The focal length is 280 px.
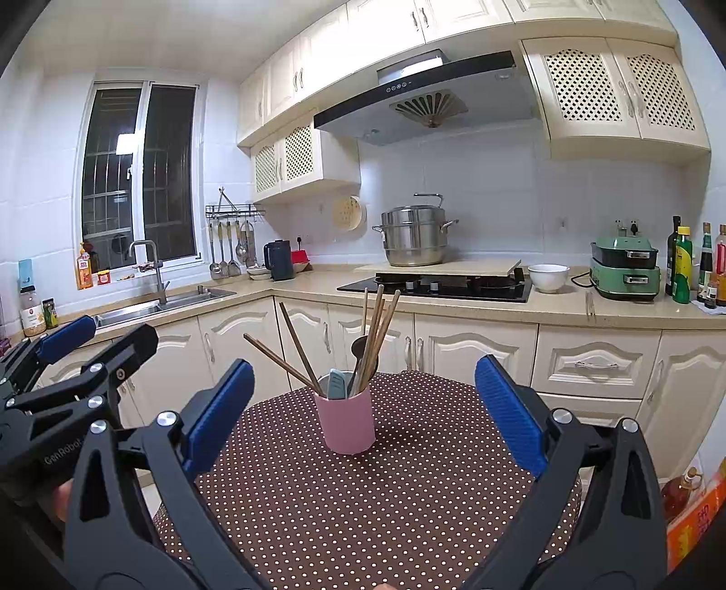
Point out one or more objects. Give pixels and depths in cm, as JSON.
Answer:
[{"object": "dotted table", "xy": [407, 499], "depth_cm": 26.3}, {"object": "pale green utensil", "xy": [337, 385], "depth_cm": 32.1}, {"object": "pink cup", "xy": [345, 425], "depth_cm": 35.2}, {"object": "dark ladle", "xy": [360, 352], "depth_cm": 39.0}]

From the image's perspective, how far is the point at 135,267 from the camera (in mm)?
1212

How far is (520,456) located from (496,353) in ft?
2.532

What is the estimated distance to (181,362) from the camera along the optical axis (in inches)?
39.07

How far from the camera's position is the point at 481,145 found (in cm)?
114.9

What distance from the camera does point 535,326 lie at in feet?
2.161

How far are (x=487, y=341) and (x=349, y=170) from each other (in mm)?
1219

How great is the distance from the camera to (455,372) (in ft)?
2.752

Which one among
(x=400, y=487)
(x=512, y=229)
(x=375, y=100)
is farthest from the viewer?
(x=512, y=229)

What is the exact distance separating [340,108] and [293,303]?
909 millimetres

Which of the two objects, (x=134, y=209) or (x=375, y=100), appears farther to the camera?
(x=134, y=209)

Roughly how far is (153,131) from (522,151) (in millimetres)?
2193

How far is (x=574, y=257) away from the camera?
97.8 centimetres

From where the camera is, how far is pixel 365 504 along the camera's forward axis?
0.261 m

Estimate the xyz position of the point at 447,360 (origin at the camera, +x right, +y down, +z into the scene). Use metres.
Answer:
(0.268, 0.259, 0.852)

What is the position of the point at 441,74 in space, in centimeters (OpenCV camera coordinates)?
(25.7, -69.3, 72.7)

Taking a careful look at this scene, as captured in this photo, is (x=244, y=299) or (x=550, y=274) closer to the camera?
(x=550, y=274)

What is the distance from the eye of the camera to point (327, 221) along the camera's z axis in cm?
185.3
